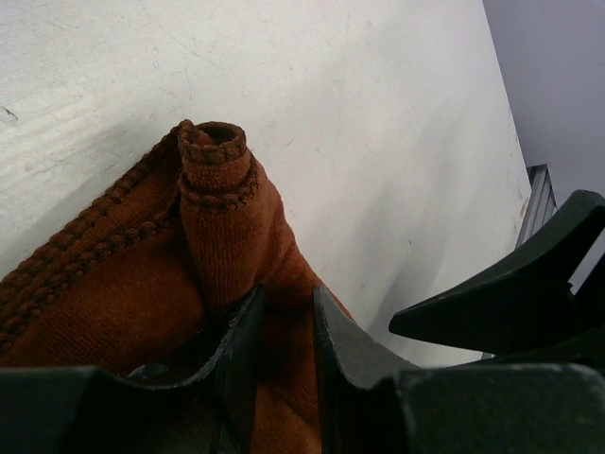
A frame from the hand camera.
What distance lies between the cloth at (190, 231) and the tips of the gripper in centimetres? Number only.
5.1
